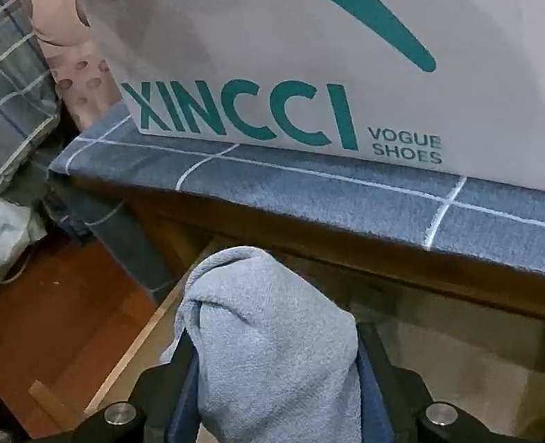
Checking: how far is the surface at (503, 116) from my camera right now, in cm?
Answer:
14 centimetres from the camera.
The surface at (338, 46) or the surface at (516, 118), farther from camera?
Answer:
The farther one is the surface at (338, 46).
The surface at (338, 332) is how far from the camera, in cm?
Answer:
About 11 centimetres.
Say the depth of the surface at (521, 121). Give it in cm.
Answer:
Roughly 14 centimetres from the viewpoint.
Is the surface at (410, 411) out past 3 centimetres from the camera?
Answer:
yes
